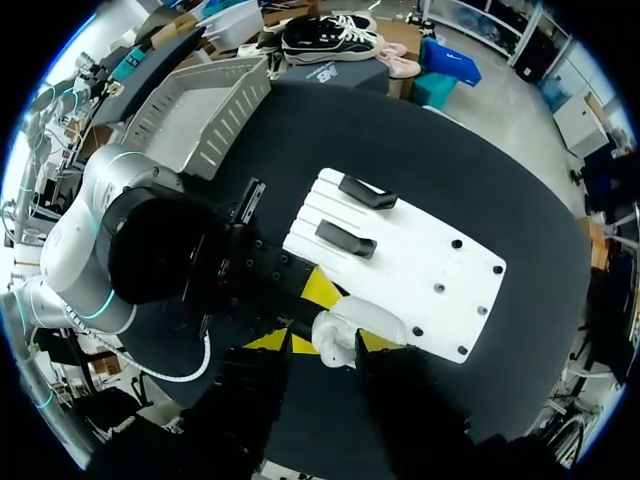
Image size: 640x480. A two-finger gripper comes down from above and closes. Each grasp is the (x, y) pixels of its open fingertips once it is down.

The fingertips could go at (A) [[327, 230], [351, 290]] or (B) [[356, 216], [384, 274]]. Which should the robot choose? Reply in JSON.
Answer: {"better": "B", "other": "finger_hits_object"}

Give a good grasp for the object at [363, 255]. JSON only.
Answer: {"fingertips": [[337, 257], [352, 225]]}

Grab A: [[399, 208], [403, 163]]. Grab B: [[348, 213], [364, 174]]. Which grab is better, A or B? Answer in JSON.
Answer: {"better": "B", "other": "finger_hits_object"}

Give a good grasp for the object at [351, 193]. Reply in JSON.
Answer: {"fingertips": [[358, 212], [373, 183]]}

